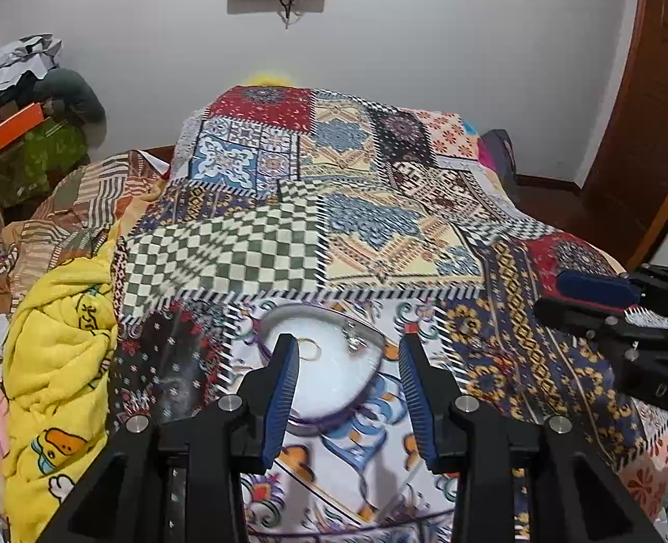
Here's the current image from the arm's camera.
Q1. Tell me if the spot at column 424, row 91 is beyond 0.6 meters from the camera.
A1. Yes

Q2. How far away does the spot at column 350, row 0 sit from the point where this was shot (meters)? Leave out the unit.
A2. 0.999

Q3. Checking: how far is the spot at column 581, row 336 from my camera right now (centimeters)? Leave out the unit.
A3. 12.4

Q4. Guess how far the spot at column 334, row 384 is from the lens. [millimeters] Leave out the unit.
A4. 223

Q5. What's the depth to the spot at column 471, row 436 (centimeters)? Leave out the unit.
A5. 6.3

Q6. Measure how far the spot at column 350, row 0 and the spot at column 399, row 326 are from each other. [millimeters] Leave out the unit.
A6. 1402

